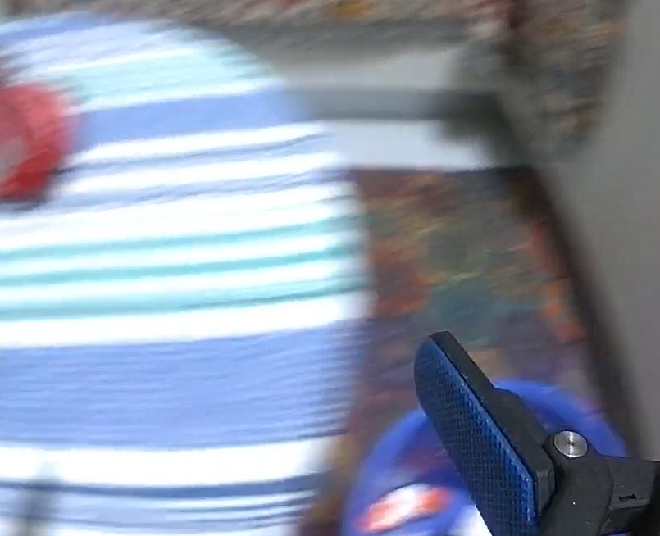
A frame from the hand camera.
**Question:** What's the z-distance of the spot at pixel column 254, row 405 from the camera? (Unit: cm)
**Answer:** about 18.9 cm

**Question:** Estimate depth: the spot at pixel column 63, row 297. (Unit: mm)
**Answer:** about 209 mm

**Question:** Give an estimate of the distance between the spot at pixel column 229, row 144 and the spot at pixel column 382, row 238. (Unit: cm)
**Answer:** about 59.9 cm

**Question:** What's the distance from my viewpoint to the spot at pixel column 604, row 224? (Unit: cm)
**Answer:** about 68.4 cm

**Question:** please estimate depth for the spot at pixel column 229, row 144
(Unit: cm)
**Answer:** about 29.3 cm

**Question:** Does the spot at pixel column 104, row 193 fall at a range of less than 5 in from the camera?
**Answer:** no

